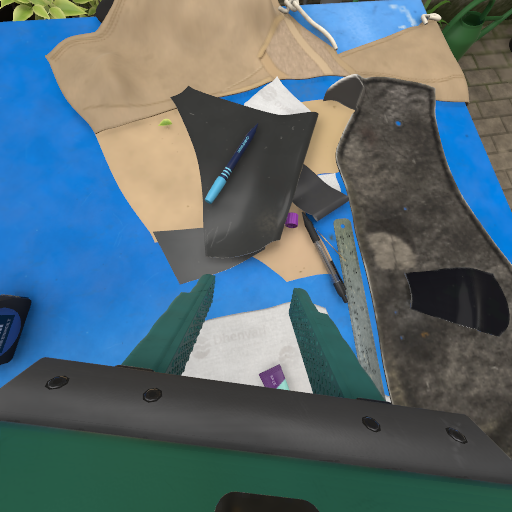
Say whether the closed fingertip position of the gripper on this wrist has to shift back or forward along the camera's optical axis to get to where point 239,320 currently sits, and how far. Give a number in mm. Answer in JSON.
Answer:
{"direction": "forward", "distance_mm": 98}

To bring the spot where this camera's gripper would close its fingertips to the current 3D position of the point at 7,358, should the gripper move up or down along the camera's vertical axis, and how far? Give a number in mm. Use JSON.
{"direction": "down", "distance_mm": 80}

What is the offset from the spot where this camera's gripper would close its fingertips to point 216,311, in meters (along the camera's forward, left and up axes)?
(0.099, 0.046, -0.037)

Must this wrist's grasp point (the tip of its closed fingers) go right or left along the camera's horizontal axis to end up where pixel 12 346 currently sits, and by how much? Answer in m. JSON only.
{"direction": "left", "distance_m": 0.268}

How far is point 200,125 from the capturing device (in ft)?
1.174

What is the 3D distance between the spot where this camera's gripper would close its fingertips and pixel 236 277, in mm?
112

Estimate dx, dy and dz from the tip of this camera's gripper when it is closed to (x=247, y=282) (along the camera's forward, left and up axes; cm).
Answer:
(11.0, 0.8, -0.2)

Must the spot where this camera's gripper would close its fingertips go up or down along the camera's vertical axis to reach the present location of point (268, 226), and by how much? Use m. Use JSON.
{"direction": "up", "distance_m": 0.070}

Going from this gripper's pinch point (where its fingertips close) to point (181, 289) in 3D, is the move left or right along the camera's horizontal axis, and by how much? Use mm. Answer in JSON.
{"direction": "left", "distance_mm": 91}

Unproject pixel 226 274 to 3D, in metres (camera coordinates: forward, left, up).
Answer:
(0.316, 0.038, -0.024)

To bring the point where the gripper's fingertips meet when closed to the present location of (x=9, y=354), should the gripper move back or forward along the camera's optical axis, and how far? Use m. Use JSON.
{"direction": "forward", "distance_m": 0.065}

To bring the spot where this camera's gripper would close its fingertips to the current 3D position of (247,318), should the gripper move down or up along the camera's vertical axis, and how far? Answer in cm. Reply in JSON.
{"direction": "down", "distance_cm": 4.5}

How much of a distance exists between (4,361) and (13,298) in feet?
0.226

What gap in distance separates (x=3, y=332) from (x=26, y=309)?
33 mm

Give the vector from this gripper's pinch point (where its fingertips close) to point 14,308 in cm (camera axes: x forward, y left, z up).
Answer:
(6.2, 26.1, -2.5)

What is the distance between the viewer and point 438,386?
0.993 ft

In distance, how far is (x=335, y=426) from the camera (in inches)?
2.49

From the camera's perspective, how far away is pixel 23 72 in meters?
0.357

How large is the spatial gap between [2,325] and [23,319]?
0.094 feet

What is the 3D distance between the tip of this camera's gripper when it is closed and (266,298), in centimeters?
11.0
